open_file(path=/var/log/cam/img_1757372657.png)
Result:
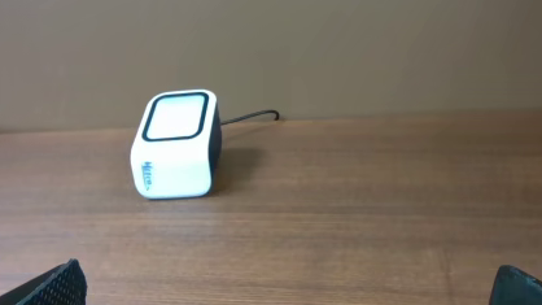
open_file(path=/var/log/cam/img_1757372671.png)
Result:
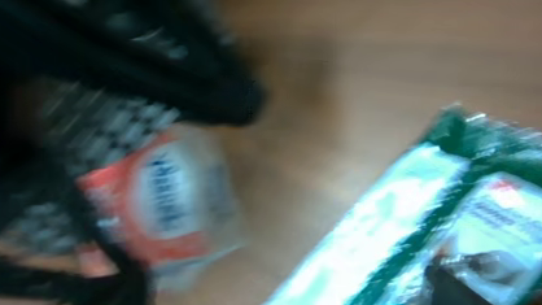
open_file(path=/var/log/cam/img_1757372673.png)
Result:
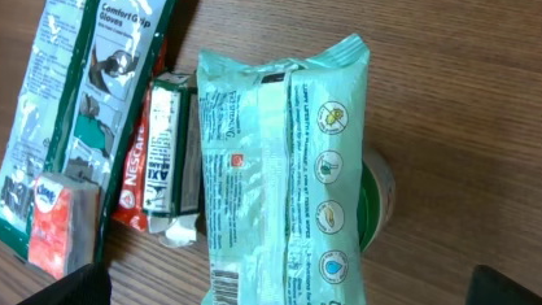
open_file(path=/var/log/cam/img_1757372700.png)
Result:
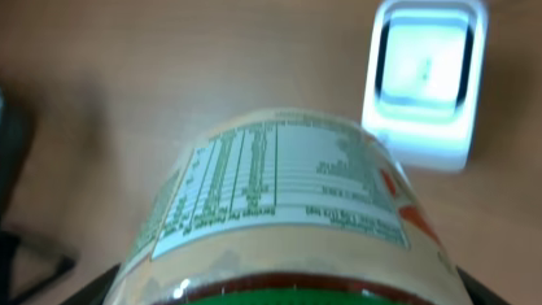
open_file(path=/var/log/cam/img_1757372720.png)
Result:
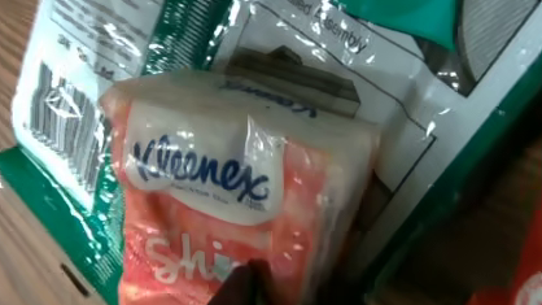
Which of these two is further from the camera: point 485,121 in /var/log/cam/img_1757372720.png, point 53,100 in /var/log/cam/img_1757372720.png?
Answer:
It's point 53,100 in /var/log/cam/img_1757372720.png.
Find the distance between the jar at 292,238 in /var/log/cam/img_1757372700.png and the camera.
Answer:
The depth is 2.4 inches.
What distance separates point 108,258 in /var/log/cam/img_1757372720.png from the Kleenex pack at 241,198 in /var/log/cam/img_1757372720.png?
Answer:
Around 3.3 inches.
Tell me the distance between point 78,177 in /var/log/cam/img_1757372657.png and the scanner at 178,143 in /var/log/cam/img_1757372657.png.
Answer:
~7.2 inches
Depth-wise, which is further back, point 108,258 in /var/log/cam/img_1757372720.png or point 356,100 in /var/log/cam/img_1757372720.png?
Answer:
Point 108,258 in /var/log/cam/img_1757372720.png, by depth.
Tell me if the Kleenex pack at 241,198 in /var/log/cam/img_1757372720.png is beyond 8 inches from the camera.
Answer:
No.
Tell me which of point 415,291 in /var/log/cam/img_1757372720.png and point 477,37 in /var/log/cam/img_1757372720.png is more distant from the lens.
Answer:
That's point 415,291 in /var/log/cam/img_1757372720.png.
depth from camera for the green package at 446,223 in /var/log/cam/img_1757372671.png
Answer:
Maybe 11.1 inches.
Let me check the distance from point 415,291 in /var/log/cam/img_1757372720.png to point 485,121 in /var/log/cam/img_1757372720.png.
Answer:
Just about 1.8 inches.
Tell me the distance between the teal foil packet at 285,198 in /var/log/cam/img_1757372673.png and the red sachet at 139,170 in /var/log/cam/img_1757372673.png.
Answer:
7.2 inches
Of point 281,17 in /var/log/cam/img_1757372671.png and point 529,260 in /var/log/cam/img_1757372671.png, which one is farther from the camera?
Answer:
Point 281,17 in /var/log/cam/img_1757372671.png is the farther one.
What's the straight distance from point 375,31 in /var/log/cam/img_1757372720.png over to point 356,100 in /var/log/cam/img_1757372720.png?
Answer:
Somewhere around 0.5 inches.
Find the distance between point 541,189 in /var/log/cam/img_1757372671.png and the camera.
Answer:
Maybe 10.3 inches.
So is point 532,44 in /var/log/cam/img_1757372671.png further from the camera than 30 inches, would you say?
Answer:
No.
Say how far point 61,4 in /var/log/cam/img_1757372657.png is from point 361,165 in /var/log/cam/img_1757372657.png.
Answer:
~19.2 inches
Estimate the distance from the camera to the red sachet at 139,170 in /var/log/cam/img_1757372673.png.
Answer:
About 12.6 inches.
